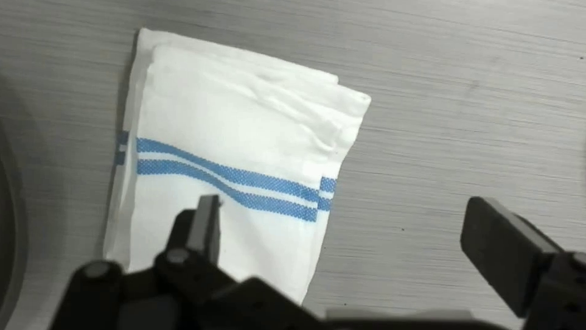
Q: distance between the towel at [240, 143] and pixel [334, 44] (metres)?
0.090

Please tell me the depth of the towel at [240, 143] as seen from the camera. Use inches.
11.2

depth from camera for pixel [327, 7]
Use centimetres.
28.7

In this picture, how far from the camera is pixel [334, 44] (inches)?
11.6

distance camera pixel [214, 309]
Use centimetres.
9.3

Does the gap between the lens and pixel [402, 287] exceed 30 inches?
no

